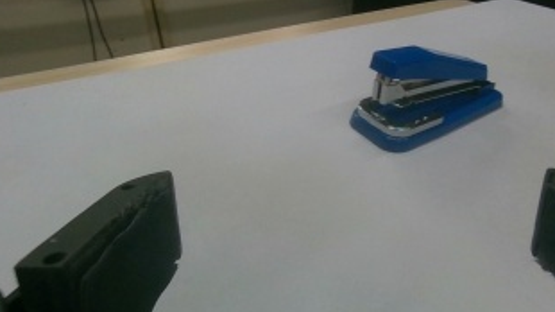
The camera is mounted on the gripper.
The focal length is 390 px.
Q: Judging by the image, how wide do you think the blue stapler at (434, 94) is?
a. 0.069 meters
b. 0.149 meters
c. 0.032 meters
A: a
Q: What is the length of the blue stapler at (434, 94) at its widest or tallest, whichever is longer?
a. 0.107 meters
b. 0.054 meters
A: a
